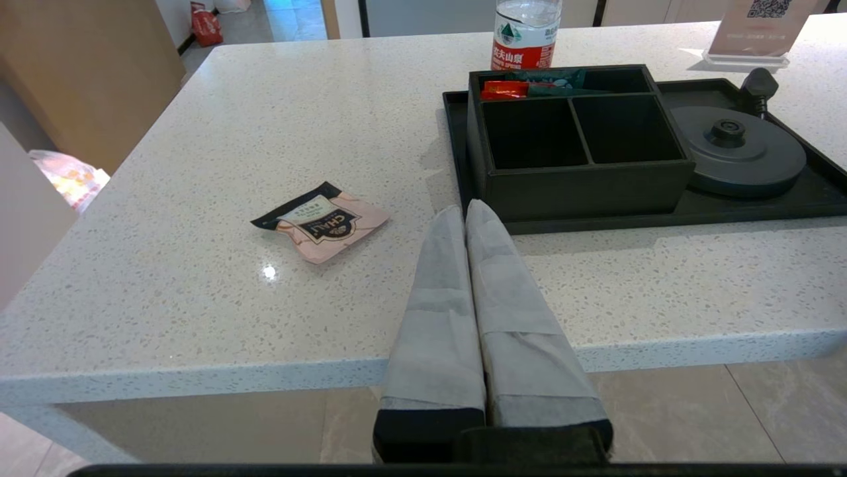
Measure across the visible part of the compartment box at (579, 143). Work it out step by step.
True size ≈ 9.9 cm
Opposite edges: (578, 96), (583, 216)
Size in the image = √((583 - 578)² + (216 - 96)²) = 120 px
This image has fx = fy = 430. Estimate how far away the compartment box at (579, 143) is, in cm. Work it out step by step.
Distance = focal length · true size / size in the image = 430 · 9.9 / 120 = 35.5 cm
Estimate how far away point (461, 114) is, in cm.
48.9
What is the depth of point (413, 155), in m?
0.456
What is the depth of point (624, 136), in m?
0.379
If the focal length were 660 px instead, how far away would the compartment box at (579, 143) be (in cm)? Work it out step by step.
Distance = focal length · true size / size in the image = 660 · 9.9 / 120 = 54.5 cm
